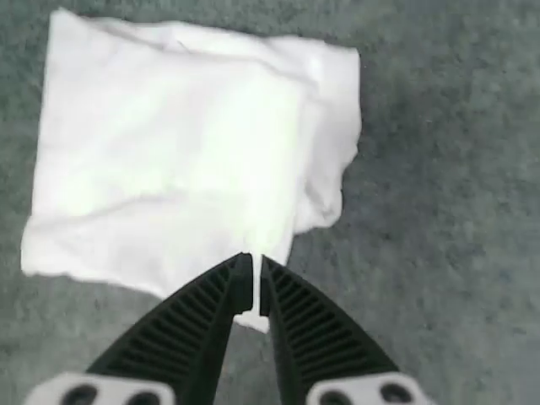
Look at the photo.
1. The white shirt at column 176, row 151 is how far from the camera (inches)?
Around 8.7 in.
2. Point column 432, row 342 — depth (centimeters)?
It's about 24.2 cm away.
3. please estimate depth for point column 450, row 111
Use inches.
9.3 in or so.
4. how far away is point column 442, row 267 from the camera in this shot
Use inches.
I'd say 9.5 in.
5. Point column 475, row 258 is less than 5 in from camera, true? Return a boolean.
false
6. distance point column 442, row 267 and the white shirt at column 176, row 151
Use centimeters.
Around 17.8 cm.
